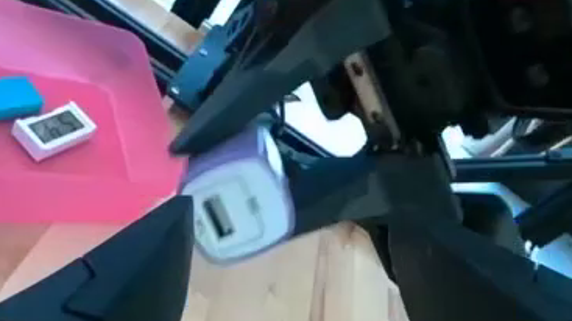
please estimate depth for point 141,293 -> 7.0 centimetres
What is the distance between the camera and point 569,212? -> 55.7 centimetres
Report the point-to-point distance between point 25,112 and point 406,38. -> 34.6 centimetres
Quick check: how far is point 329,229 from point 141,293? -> 51.4 centimetres
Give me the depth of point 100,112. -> 47.5 centimetres
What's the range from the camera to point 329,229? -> 57.6 centimetres
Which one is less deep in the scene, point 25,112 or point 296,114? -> Point 25,112
